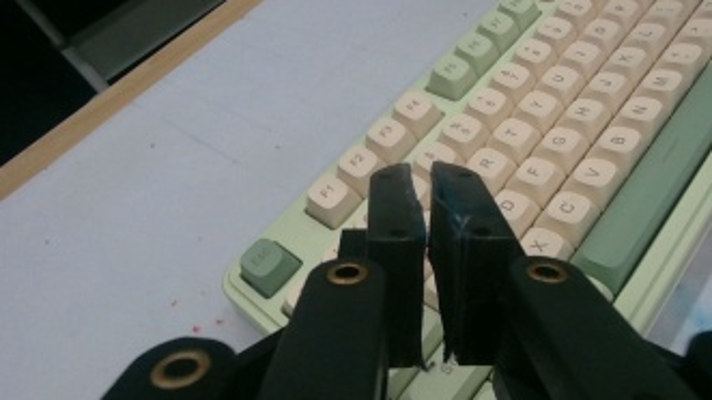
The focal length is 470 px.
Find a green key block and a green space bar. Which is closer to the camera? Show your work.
Green key block: at (269, 265), depth ~ 17.8 cm
Green space bar: at (605, 259), depth ~ 15.3 cm
Depths: 15.3 < 17.8
Closer to the camera: green space bar
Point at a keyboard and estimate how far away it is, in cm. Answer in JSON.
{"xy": [605, 89], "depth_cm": 19.5}
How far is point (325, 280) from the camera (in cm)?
7.7
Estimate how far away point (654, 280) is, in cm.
15.2
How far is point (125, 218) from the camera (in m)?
0.282
